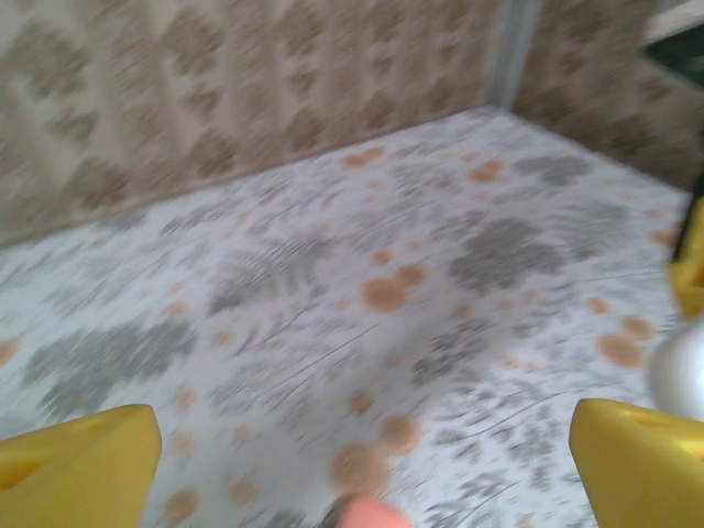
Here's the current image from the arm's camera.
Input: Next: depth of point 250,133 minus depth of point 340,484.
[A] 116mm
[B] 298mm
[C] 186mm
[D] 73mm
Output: [B]
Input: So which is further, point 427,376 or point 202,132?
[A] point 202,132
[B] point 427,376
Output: [A]
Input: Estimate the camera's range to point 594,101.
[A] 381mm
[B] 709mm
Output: [B]
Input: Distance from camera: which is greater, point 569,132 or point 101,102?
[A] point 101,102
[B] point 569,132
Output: [B]
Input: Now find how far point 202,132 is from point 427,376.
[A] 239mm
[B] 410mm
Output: [B]
